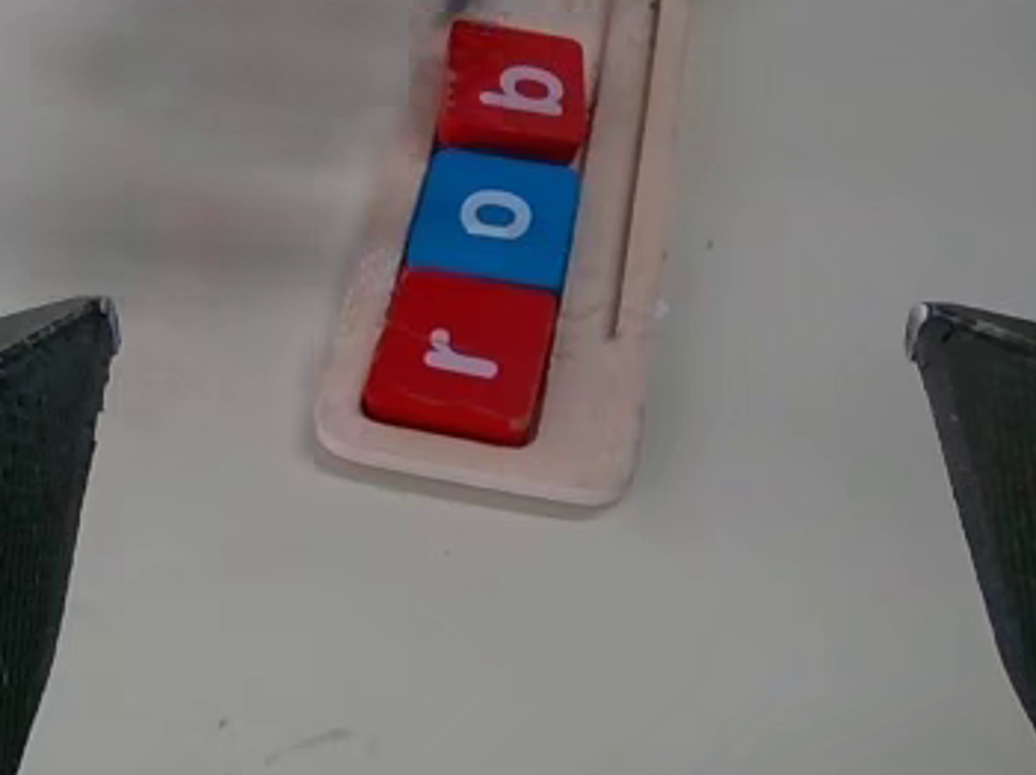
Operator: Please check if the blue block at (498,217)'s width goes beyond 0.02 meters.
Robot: yes
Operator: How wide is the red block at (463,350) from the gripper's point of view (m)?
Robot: 0.03 meters
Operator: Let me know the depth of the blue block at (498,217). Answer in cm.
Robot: 23 centimeters
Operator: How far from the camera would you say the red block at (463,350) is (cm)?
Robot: 21 centimeters
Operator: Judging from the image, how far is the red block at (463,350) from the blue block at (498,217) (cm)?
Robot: 3 centimeters
